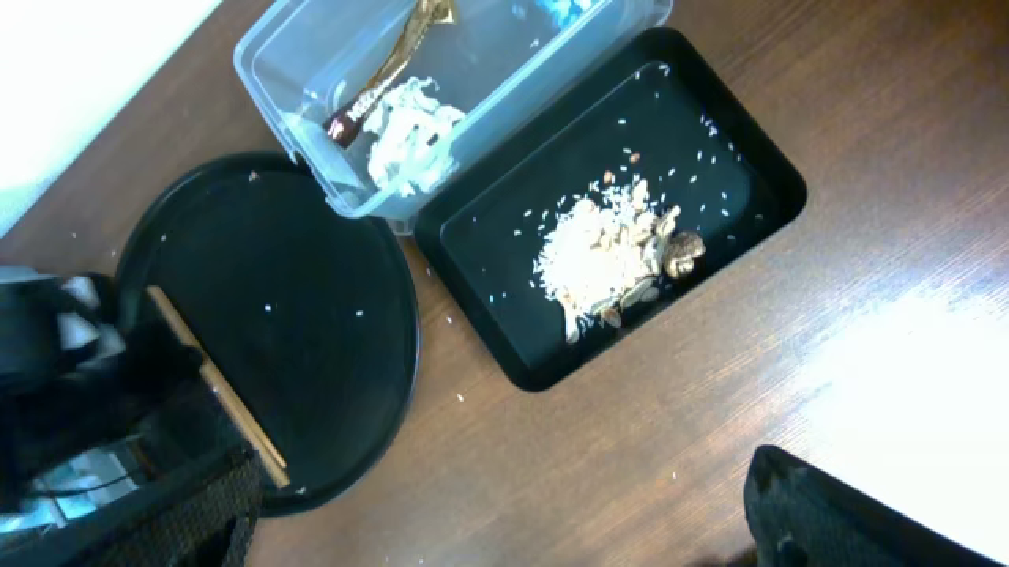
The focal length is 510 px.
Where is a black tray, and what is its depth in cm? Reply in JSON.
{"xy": [656, 92], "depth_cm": 43.2}
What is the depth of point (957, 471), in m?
0.377
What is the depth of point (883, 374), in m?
0.390
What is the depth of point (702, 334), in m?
0.422
